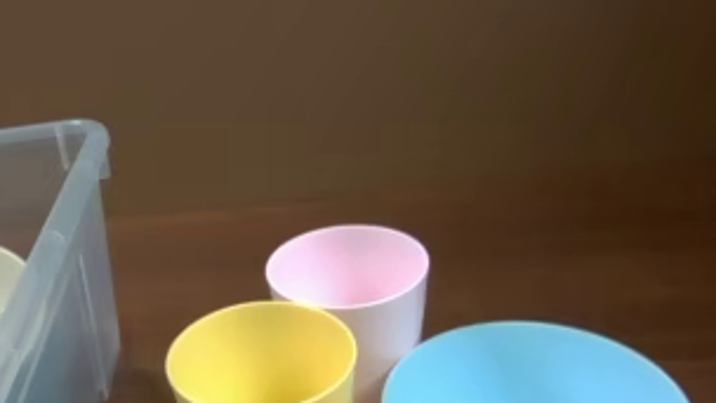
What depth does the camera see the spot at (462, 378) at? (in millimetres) 372 mm
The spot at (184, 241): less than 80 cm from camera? yes
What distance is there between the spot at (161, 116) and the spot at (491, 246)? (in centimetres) 26.5 cm
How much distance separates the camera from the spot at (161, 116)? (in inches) 23.1 in
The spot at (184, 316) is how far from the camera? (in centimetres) 47.7 cm
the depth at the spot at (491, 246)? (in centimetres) 54.0 cm
